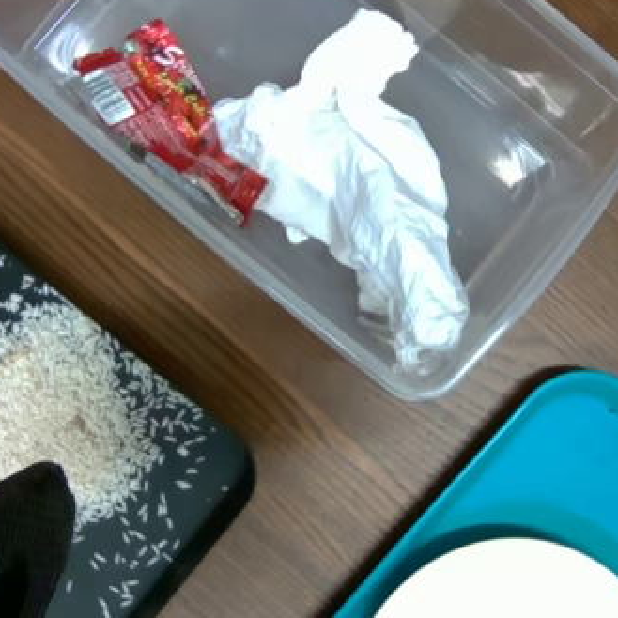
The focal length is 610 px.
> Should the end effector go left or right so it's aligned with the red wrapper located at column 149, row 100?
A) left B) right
A
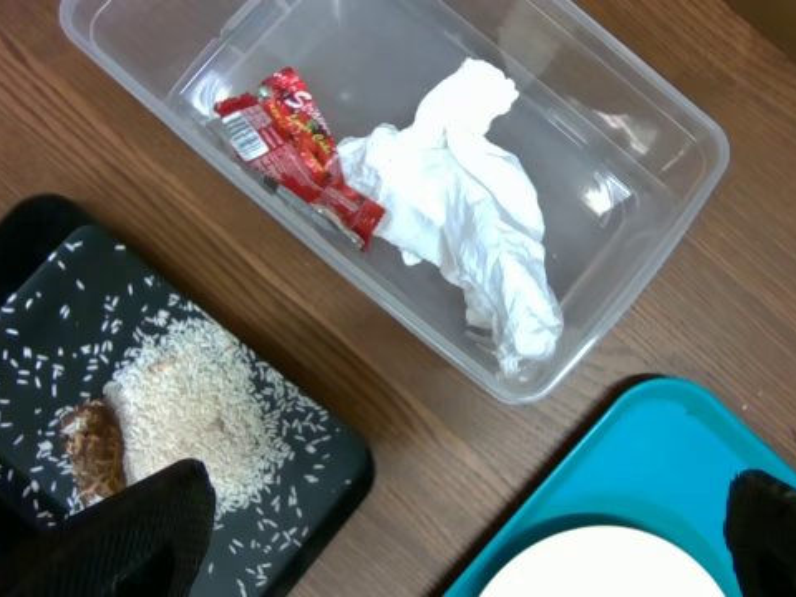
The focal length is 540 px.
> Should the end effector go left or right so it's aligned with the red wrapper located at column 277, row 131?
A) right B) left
B
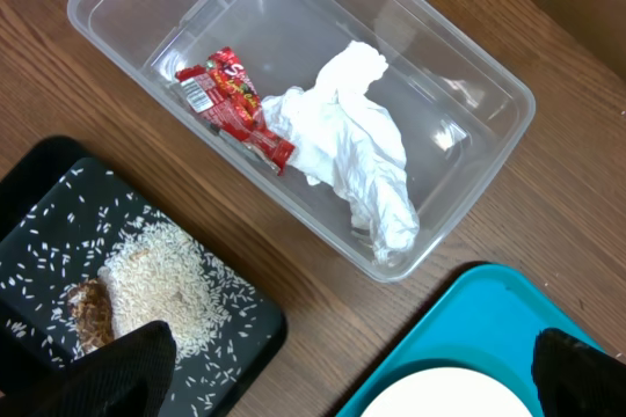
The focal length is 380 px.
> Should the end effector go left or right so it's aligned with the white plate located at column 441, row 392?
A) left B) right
B
